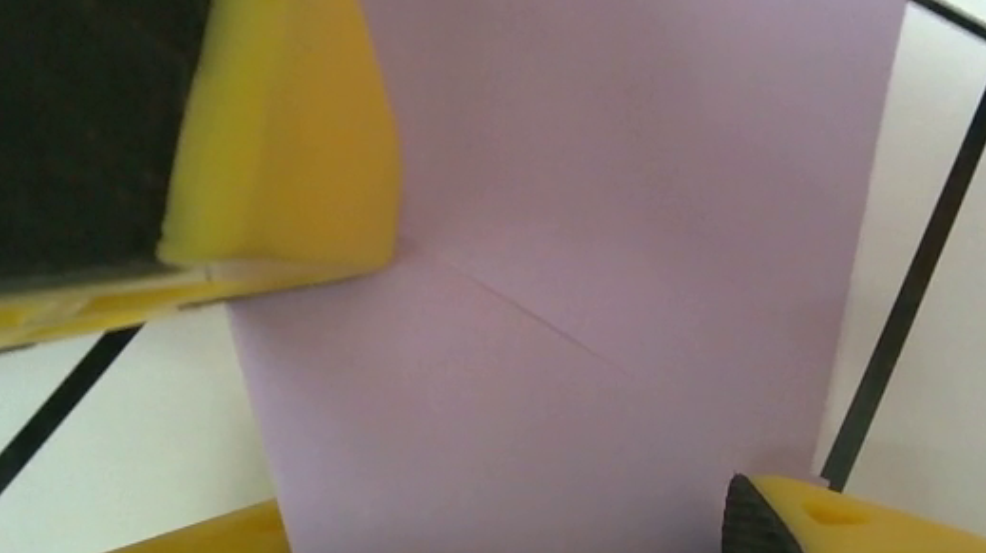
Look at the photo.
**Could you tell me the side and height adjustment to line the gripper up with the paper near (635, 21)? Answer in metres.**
right 0.015m and up 0.049m

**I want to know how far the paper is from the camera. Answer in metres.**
0.130m

